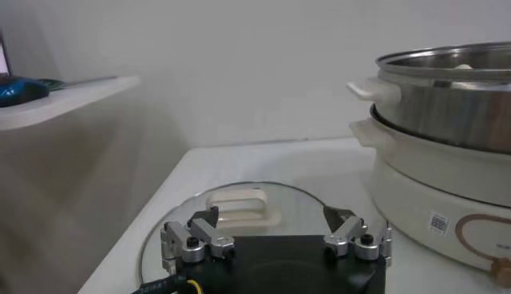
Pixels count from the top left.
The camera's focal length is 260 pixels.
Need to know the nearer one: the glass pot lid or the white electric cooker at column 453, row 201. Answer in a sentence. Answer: Of the white electric cooker at column 453, row 201 and the glass pot lid, the one nearer the lens is the white electric cooker.
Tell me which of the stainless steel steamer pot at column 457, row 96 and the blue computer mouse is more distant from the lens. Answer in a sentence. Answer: Comparing the stainless steel steamer pot at column 457, row 96 with the blue computer mouse, the object at greater depth is the blue computer mouse.
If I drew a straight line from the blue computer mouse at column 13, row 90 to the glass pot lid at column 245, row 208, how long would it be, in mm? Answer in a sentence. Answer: The estimated distance from the glass pot lid at column 245, row 208 to the blue computer mouse at column 13, row 90 is 350 mm.
